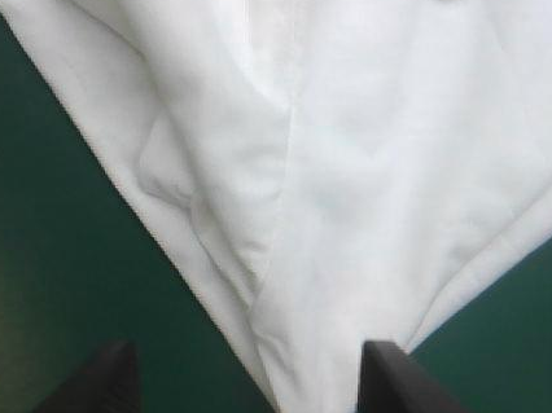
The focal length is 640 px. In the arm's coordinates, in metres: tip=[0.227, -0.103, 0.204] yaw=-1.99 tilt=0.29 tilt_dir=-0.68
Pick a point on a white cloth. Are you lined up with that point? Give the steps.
White cloth: at (356, 135)
Going straight down, the gripper lands at: (225, 274)
Gap right in the picture ≈ 0.052 m
Gap up in the picture ≈ 0.053 m
Picture right, in the arm's axes = (cos(yaw), sin(yaw)) = (cos(-1.99), sin(-1.99)) = (-0.407, -0.913)
Picture up, in the arm's axes = (-sin(yaw), cos(yaw)) = (0.913, -0.407)
Move = gap right × picture right + gap up × picture up = 0.052 × (-0.407, -0.913) + 0.053 × (0.913, -0.407) = (0.027, -0.069) m
New position = tip + move = (0.227, -0.103) + (0.027, -0.069) = (0.254, -0.172) m
Distance to move = √(0.027² + (-0.069)²) = 0.074 m
Lined up (within 0.02 m)? 0.074 ≥ 0.02, so no
